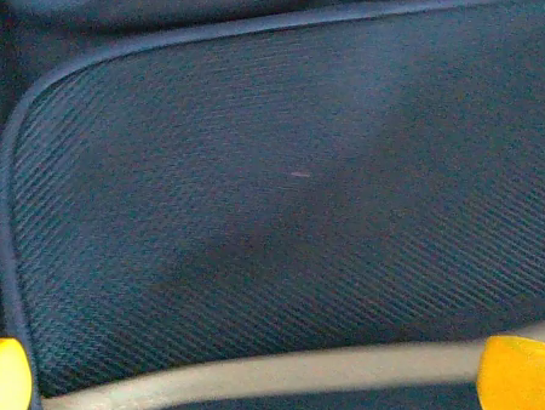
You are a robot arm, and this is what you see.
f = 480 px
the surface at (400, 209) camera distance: 143 millimetres
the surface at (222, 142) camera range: 136 millimetres
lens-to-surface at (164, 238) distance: 132 millimetres
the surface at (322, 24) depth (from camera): 142 millimetres
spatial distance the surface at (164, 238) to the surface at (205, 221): 12 millimetres
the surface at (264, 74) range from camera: 139 millimetres
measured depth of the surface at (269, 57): 139 millimetres
